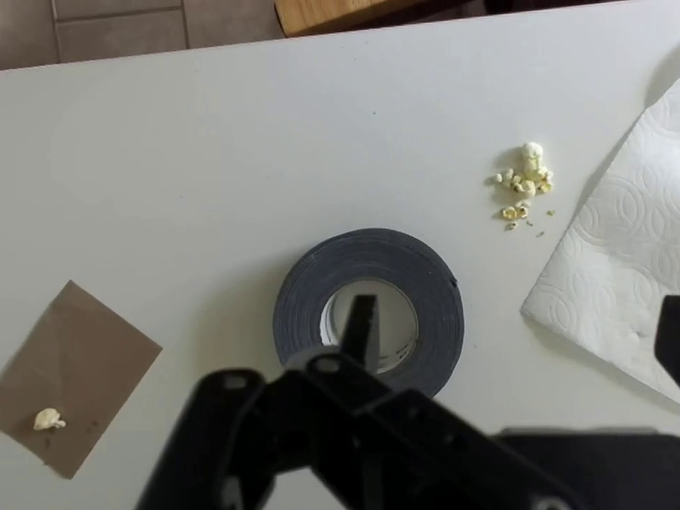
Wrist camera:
Query: Is the brown card @ (x=78, y=362) more than 0.08 m wide, edge to edge? Reply YES or NO.
Result: YES
Query: how far away is the paper towel @ (x=669, y=205) from the camera in this shot
Use m. Just the number.
Result: 0.423
